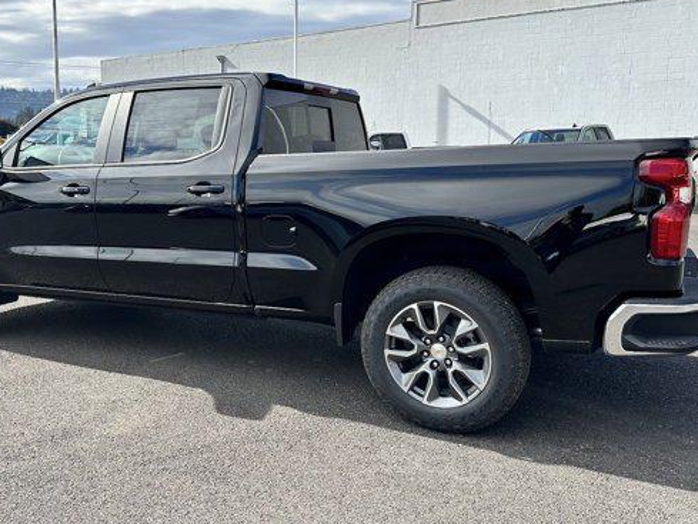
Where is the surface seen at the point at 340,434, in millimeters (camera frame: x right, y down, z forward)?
(-46, 881, 3573)

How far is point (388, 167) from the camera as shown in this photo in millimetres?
3533

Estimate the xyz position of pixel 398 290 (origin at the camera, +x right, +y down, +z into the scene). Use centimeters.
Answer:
(25, 15, 358)

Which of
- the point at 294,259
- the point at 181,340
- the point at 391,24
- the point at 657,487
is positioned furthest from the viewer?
the point at 391,24

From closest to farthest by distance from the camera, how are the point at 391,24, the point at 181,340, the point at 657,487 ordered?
1. the point at 657,487
2. the point at 181,340
3. the point at 391,24

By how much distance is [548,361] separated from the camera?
15.5ft

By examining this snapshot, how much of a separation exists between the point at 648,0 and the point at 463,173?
1785 centimetres

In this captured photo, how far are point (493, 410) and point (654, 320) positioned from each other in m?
0.85

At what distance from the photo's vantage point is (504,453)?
341 cm

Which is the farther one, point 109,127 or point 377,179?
point 109,127

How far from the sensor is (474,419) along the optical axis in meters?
3.50

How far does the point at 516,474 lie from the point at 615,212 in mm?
1262

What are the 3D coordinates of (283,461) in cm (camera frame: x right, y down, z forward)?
(-31, 93, 325)

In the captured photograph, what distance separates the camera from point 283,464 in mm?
3225

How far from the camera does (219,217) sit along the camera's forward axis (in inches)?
154

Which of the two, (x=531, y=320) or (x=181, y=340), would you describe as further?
(x=181, y=340)

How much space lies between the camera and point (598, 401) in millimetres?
4067

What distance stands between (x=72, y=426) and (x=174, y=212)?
51.7 inches

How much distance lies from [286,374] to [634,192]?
2.35m

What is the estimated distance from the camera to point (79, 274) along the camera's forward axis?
4468 mm

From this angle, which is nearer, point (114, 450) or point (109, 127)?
point (114, 450)

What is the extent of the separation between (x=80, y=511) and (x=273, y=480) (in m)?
0.81

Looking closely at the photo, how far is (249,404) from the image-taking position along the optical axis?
392cm
